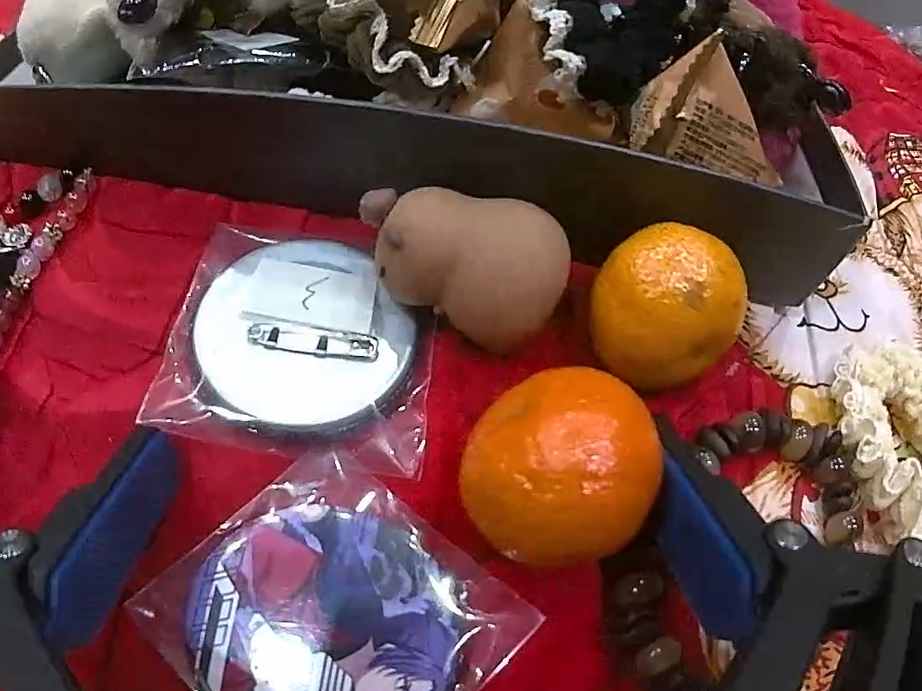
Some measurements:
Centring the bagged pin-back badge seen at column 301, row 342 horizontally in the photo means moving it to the right.
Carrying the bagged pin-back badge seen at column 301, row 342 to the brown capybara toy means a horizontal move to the right in the frame.
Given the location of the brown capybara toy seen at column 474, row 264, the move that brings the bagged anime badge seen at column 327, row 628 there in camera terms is 29 mm to the right, 69 mm up and 25 mm forward.
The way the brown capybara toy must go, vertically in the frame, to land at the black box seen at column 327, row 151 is up.
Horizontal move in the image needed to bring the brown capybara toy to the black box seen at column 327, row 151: left.
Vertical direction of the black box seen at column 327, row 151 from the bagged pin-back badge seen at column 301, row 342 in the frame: up
